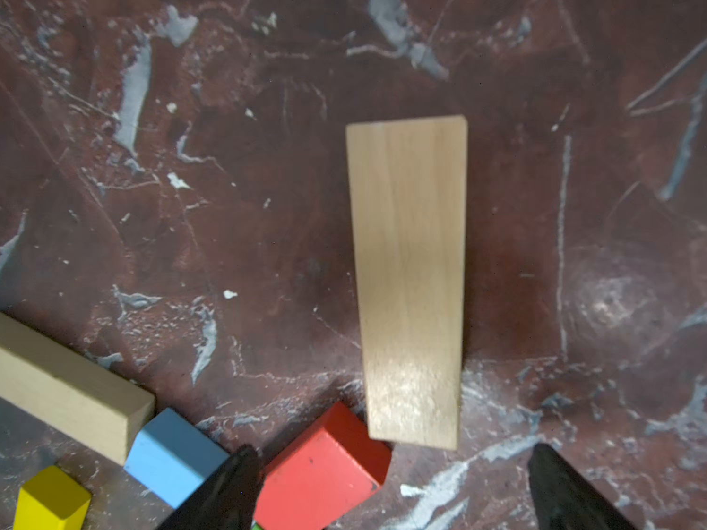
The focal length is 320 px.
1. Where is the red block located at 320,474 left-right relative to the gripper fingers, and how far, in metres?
0.03 metres left
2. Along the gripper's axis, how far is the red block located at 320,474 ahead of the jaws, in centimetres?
1 centimetre
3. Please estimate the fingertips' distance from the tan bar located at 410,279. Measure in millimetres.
51 millimetres
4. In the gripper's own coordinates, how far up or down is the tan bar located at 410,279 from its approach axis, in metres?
0.05 metres up
